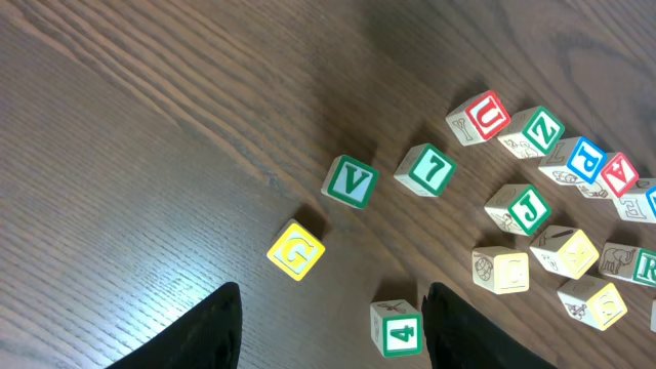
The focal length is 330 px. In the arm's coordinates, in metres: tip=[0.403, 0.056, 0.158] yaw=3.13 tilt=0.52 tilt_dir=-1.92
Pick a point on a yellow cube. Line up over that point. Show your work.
Yellow cube: at (297, 250)
Where the gripper would land: (290, 240)
Offset right in the picture ≈ 0.005 m
Offset up in the picture ≈ -0.007 m
Picture right, in the arm's axes = (cos(yaw), sin(yaw)) = (cos(3.13), sin(3.13)) = (-1.000, 0.012)
Picture up, in the arm's axes = (-sin(yaw), cos(yaw)) = (-0.012, -1.000)
Move = offset right × picture right + offset up × picture up = 0.005 × (-1.000, 0.012) + (-0.007) × (-0.012, -1.000) = (-0.005, 0.007) m
Goal = tip + move = (0.403, 0.056) + (-0.005, 0.007) = (0.398, 0.063) m
Distance to move = √((-0.005)² + 0.007²) = 0.009 m
Lined up already (within 0.02 m)? 0.009 < 0.02, so yes
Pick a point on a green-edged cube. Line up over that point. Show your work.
Green-edged cube: at (426, 168)
Where the gripper would land: (290, 240)
Offset right in the picture ≈ 0.098 m
Offset up in the picture ≈ 0.051 m
Picture right, in the arm's axes = (cos(yaw), sin(yaw)) = (cos(3.13), sin(3.13)) = (-1.000, 0.012)
Picture up, in the arm's axes = (-sin(yaw), cos(yaw)) = (-0.012, -1.000)
Move = offset right × picture right + offset up × picture up = 0.098 × (-1.000, 0.012) + 0.051 × (-0.012, -1.000) = (-0.099, -0.050) m
Goal = tip + move = (0.403, 0.056) + (-0.099, -0.050) = (0.304, 0.006) m
Distance to move = √((-0.099)² + (-0.050)²) = 0.111 m
Lined up already (within 0.02 m)? 0.111 ≥ 0.02, so no
